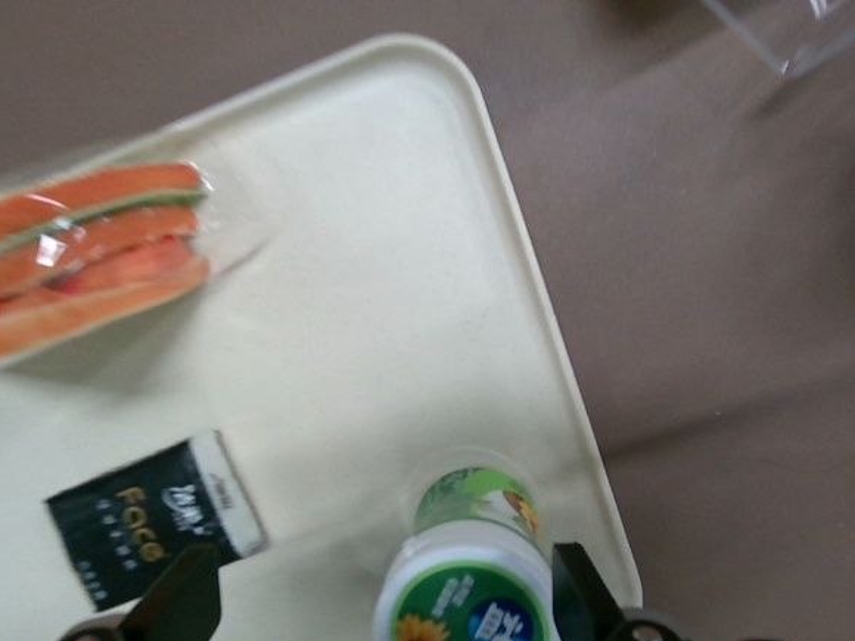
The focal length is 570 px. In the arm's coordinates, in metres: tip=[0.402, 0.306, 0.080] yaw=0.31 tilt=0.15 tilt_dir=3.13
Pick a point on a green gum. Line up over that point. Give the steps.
Green gum: pixel (469, 621)
Where the gripper would land: (434, 461)
Gap right in the picture ≈ 0.021 m
Gap up in the picture ≈ -0.020 m
Picture right, in the arm's axes = (cos(yaw), sin(yaw)) = (cos(0.31), sin(0.31)) = (0.952, 0.305)
Picture up, in the arm's axes = (-sin(yaw), cos(yaw)) = (-0.305, 0.952)
Move = gap right · picture right + gap up · picture up = 0.021 · (0.952, 0.305) + (-0.020) · (-0.305, 0.952) = (0.026, -0.013) m
Target = tip + move = (0.402, 0.306) + (0.026, -0.013) = (0.428, 0.293) m
Distance to move = √(0.026² + (-0.013)²) = 0.029 m
Lined up before the move (within 0.02 m)? 0.029 ≥ 0.02, so no
